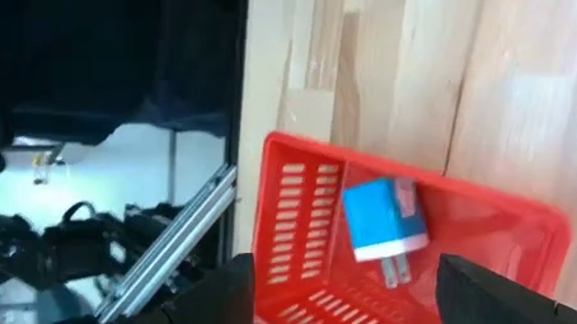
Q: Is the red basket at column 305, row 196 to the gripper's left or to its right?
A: Left
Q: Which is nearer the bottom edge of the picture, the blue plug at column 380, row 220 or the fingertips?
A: The fingertips
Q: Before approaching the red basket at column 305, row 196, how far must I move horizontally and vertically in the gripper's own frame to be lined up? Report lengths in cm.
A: Left by 1.5 cm, then down by 2.6 cm
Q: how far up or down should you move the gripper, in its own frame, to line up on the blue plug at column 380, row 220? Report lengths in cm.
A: Down by 2.1 cm
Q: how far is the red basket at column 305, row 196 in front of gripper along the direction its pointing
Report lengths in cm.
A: 13.8 cm
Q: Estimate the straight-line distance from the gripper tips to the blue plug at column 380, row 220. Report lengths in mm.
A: 95 mm
